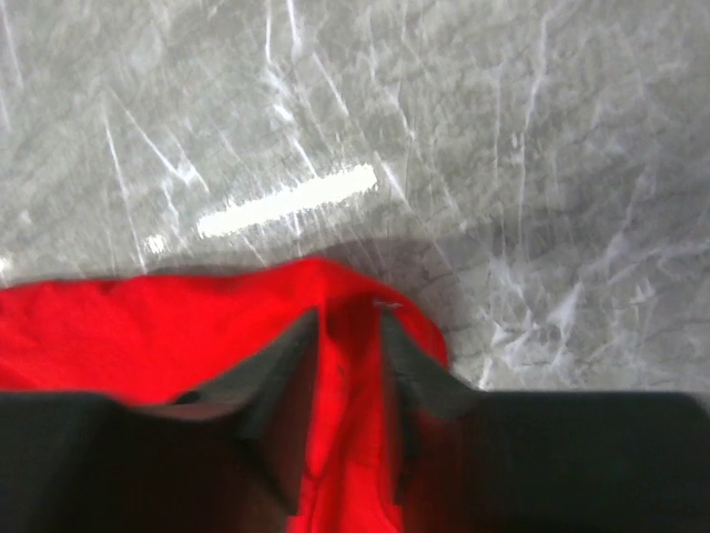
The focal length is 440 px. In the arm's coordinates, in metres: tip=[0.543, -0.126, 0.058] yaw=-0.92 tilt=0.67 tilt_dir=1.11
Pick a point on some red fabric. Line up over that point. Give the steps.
Red fabric: at (139, 339)
Going straight down, the gripper lands at: (375, 291)
Gap right in the image ≈ -0.131 m
Gap up in the image ≈ -0.043 m
Image right, in the arm's axes = (cos(yaw), sin(yaw)) = (cos(-0.92), sin(-0.92)) = (0.606, -0.796)
Image up, in the arm's axes = (-sin(yaw), cos(yaw)) = (0.796, 0.606)
Move = gap right · image right + gap up · image up = -0.131 · (0.606, -0.796) + (-0.043) · (0.796, 0.606) = (-0.114, 0.078) m
New position = tip + move = (0.543, -0.126) + (-0.114, 0.078) = (0.429, -0.048) m
Length of the move = √((-0.114)² + 0.078²) = 0.138 m
Lined up to begin with (within 0.02 m)? 0.138 ≥ 0.02, so no
